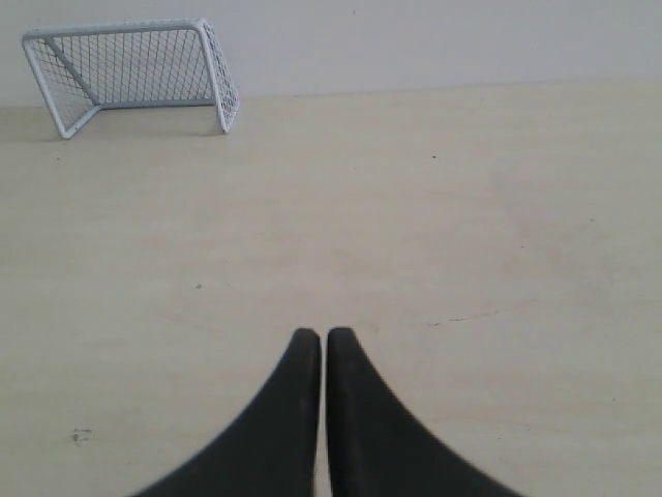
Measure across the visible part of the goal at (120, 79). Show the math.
Physical size ≈ 21.0 cm
Edge pixels: (38, 84), (229, 74)
Size in the image = √((229 − 38)² + (84 − 74)²) = 191 px
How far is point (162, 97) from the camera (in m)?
0.659
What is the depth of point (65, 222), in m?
0.474
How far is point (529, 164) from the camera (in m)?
0.492
